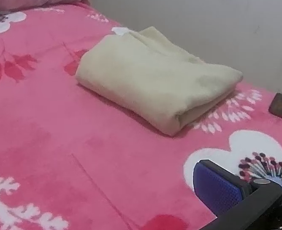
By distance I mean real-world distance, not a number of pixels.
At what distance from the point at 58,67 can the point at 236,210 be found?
56.9 centimetres

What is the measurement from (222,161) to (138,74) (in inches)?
7.43

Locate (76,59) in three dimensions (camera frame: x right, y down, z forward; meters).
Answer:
(-0.133, -0.114, 0.646)

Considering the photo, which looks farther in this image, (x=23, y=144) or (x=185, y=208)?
(x=23, y=144)

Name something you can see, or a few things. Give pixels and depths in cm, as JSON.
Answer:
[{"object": "folded cream garment", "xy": [156, 75], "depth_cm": 51.1}, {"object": "pink flowered bedspread", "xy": [22, 130], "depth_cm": 43.5}]

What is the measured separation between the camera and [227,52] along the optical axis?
4.674 ft

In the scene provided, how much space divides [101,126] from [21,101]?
14.3cm

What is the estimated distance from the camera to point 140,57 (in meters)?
0.554

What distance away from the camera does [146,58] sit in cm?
55.6

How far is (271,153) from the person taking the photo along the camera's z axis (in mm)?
464

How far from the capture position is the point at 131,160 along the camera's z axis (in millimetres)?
418

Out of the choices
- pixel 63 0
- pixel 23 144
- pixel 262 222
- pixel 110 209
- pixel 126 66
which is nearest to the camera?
pixel 262 222

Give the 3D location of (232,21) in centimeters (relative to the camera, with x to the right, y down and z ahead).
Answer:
(41.7, -40.7, 135.3)

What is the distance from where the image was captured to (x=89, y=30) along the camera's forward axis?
79.3 centimetres

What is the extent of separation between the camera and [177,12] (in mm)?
1551

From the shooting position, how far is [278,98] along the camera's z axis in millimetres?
585

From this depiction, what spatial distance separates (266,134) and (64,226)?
1.171ft
